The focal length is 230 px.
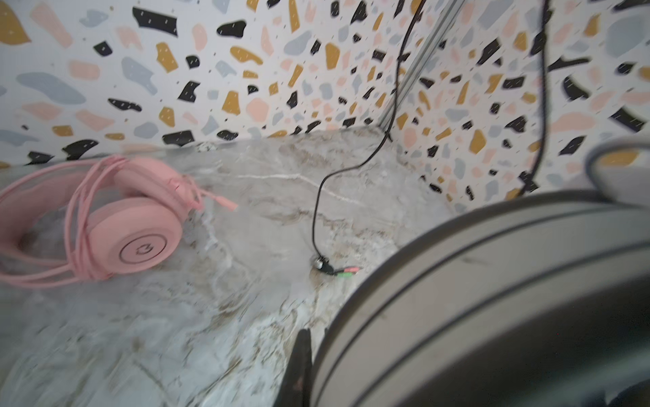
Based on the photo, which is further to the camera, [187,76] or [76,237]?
[187,76]

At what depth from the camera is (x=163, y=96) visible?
400 millimetres

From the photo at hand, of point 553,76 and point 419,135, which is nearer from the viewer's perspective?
point 553,76

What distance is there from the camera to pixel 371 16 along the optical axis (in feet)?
1.663

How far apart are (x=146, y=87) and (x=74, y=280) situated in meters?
0.288

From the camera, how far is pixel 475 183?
693 mm

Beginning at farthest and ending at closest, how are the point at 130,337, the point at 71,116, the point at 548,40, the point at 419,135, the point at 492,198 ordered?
the point at 419,135 > the point at 492,198 > the point at 548,40 > the point at 71,116 > the point at 130,337

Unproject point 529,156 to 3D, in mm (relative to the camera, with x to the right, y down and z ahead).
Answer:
(538, -139, 587)

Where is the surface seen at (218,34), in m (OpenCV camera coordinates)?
(-0.170, -0.278, 0.376)

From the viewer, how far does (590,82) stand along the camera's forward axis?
0.488 m

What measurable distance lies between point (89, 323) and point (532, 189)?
0.921 meters

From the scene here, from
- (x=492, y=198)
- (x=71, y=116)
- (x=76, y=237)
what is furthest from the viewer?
(x=492, y=198)

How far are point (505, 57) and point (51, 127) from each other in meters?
0.933

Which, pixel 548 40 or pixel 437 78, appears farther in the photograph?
pixel 437 78

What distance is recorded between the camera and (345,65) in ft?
1.878

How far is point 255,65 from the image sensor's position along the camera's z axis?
1.476ft

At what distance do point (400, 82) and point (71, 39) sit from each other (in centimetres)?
76.0

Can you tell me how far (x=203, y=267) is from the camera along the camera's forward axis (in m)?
0.361

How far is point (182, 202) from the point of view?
1.088ft

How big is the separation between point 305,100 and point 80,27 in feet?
1.316

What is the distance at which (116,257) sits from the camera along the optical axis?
0.901 feet

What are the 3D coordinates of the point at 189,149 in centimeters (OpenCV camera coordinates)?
(-28.1, -12.8, 48.7)

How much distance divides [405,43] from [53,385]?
890mm
